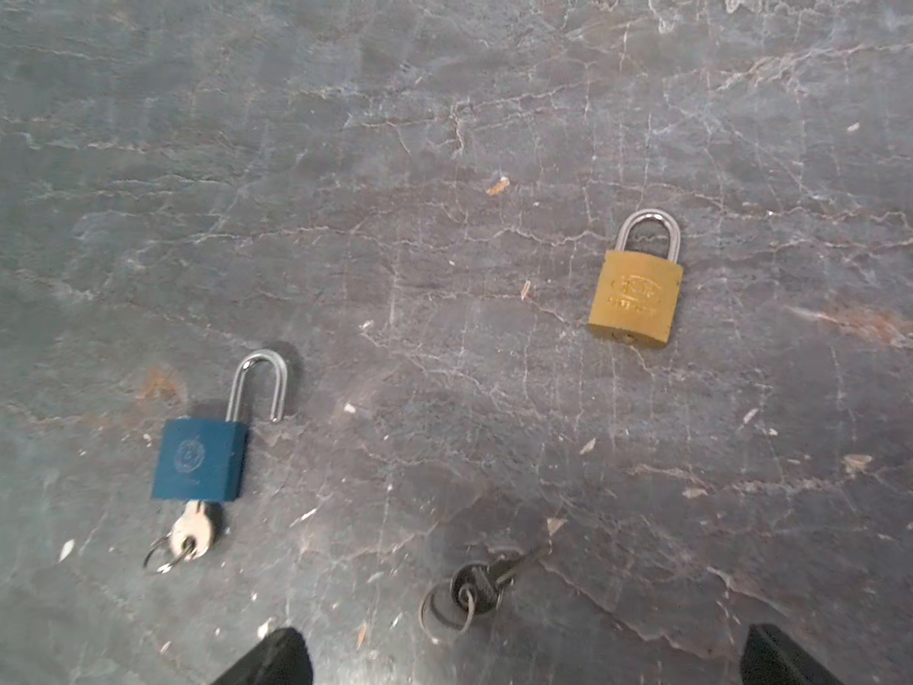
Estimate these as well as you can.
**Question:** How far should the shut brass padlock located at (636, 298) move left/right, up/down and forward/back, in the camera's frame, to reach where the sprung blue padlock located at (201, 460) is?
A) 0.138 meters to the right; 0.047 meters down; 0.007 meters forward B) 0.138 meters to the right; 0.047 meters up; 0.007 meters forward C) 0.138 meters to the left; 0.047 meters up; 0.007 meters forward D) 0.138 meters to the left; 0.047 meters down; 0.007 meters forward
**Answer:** D

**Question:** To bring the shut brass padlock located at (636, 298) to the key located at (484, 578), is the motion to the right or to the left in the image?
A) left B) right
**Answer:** A

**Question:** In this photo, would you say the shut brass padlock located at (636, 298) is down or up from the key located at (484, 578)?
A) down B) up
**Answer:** B

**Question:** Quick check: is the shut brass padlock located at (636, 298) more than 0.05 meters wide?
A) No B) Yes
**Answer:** A

